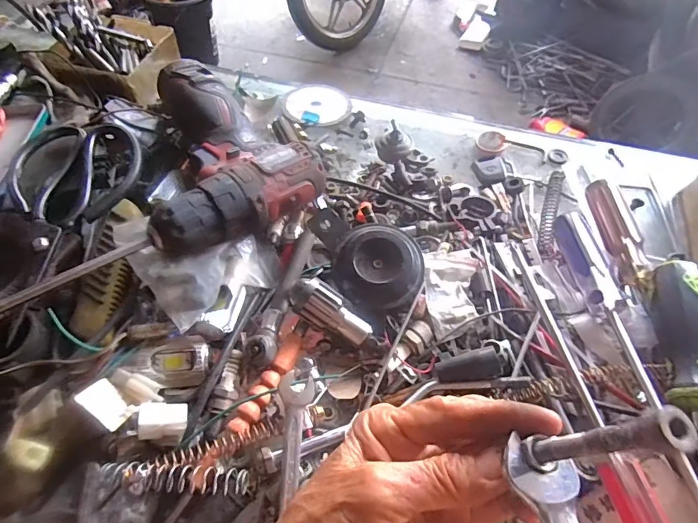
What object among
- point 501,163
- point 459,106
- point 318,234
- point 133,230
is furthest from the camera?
point 459,106

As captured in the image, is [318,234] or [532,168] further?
[532,168]

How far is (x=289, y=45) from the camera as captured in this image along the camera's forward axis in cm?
237.7

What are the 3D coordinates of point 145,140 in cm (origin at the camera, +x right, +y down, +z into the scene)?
(-19.9, -11.8, 42.2)

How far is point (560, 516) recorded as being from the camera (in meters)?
0.172

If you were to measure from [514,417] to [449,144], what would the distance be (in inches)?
13.24

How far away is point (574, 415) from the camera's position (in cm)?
29.9

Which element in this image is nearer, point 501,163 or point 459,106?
point 501,163

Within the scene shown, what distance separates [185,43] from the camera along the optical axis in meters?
1.965

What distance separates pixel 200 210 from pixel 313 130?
0.199m

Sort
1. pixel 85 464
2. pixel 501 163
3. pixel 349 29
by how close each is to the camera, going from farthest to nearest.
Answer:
pixel 349 29
pixel 501 163
pixel 85 464

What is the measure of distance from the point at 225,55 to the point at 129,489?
247.6 centimetres

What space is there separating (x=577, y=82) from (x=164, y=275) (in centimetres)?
236.5

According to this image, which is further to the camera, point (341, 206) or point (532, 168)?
point (532, 168)

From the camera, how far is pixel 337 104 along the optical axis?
48.8 cm

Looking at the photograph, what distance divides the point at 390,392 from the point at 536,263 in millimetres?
158

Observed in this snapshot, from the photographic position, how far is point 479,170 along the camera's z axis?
43.7cm

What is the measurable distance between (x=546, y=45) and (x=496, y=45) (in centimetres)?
24.0

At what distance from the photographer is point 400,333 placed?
1.049 feet

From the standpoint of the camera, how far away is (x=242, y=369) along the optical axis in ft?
1.001

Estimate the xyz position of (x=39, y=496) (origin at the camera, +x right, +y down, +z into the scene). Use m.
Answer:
(-0.178, 0.135, 0.245)

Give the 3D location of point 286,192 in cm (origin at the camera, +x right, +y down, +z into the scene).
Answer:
(-4.8, -5.3, 34.0)

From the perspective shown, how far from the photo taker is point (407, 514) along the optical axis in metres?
0.182
